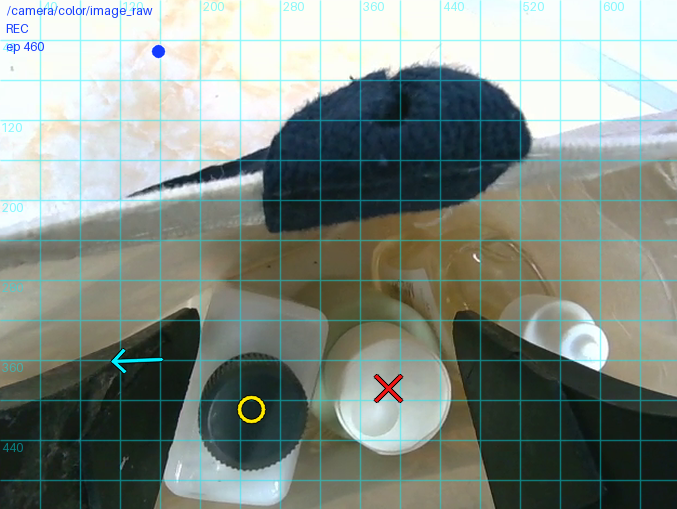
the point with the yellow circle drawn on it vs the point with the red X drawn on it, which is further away The point with the red X drawn on it
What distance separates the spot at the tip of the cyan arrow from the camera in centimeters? 9.4 cm
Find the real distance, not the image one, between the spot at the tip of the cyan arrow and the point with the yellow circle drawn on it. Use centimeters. 6.2 cm
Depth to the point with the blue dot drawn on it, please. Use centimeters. 30.0 cm
